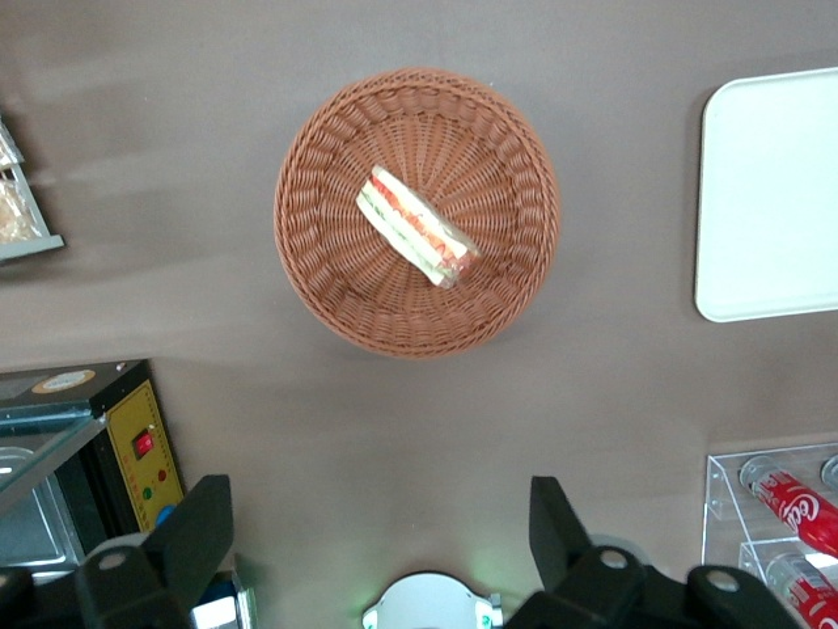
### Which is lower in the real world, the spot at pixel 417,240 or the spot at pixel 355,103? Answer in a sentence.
Of the spot at pixel 417,240 and the spot at pixel 355,103, the spot at pixel 355,103 is lower.

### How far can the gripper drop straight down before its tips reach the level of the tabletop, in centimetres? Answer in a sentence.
The fingertips are 44.5 centimetres off the tabletop.

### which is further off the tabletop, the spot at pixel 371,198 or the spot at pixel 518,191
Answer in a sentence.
Of the spot at pixel 371,198 and the spot at pixel 518,191, the spot at pixel 371,198 is higher.

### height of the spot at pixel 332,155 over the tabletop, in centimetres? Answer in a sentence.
Relative to the tabletop, the height of the spot at pixel 332,155 is 1.7 centimetres.

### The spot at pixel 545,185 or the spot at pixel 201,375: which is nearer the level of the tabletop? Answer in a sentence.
The one that's lower is the spot at pixel 201,375.

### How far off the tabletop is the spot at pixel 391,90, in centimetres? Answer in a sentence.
Measured up from the tabletop, the spot at pixel 391,90 is at 5.2 centimetres.

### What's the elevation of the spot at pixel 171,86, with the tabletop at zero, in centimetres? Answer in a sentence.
Relative to the tabletop, the height of the spot at pixel 171,86 is 0.0 centimetres.

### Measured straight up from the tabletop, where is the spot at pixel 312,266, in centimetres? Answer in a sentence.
Relative to the tabletop, the height of the spot at pixel 312,266 is 3.4 centimetres.

